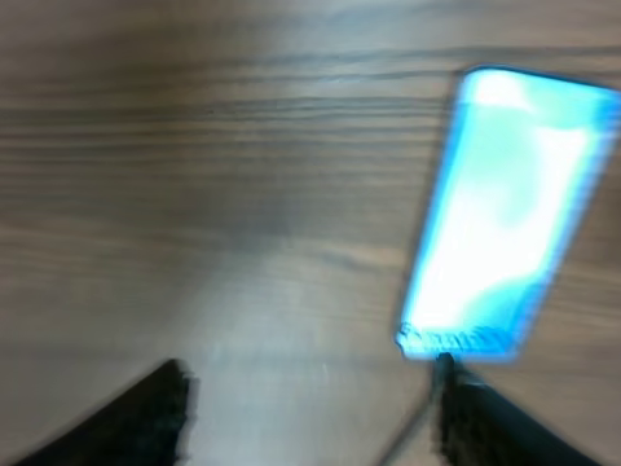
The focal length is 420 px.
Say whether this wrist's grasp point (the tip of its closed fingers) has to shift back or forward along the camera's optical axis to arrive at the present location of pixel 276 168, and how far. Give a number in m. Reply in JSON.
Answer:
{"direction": "forward", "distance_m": 0.109}

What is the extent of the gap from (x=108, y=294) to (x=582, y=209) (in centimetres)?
26.3

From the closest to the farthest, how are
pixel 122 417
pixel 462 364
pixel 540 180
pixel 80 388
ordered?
pixel 122 417
pixel 540 180
pixel 80 388
pixel 462 364

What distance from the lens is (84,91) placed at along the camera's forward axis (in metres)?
0.182

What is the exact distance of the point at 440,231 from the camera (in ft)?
0.714

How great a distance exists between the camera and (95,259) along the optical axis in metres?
0.212

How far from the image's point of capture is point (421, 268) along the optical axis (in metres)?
0.228

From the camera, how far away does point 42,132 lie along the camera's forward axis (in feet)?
0.612

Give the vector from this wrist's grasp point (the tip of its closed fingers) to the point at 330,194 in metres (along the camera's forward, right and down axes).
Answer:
(0.117, 0.009, -0.053)

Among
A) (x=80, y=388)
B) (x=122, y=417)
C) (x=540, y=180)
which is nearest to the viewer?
(x=122, y=417)

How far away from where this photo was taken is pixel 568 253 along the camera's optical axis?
242 millimetres

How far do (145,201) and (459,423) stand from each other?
17.0cm

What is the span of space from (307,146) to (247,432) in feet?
0.607

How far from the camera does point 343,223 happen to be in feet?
0.719

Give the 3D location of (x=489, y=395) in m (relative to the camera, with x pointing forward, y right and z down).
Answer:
(0.075, 0.032, 0.029)

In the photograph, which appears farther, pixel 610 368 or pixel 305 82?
pixel 610 368

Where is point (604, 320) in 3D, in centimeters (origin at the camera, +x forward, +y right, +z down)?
(26.7, 19.1, 5.7)

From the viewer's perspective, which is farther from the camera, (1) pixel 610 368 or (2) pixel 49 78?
(1) pixel 610 368

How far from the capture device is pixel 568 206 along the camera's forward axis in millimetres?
230

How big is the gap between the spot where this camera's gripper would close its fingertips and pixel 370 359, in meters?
0.170

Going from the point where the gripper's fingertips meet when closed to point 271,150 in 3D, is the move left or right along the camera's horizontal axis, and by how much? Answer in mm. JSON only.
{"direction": "left", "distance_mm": 20}

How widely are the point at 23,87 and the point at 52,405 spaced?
0.175 meters

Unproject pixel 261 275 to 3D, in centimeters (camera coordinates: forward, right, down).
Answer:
(22.5, -2.6, 2.2)

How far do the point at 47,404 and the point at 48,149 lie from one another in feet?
0.489

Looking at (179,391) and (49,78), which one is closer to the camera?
(179,391)

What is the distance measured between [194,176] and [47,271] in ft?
0.294

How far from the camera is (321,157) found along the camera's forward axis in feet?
0.671
